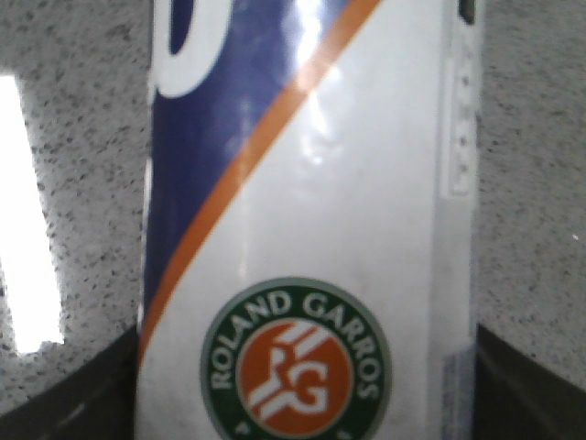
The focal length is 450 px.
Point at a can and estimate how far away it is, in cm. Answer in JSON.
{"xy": [308, 311], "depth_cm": 7.7}
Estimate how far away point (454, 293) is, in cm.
8.6
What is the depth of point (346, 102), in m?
0.076
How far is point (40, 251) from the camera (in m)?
0.163
